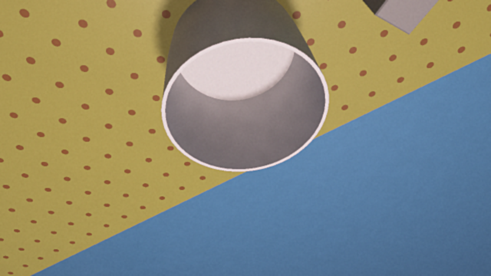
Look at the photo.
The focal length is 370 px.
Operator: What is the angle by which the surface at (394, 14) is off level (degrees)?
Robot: 0
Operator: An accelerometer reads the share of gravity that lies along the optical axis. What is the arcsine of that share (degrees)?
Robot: 47
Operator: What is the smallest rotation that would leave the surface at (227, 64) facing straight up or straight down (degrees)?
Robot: 0
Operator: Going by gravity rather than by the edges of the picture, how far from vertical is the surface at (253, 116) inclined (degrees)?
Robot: 3
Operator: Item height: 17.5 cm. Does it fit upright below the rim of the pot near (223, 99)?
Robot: no
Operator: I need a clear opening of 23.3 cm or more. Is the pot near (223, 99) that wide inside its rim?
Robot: no
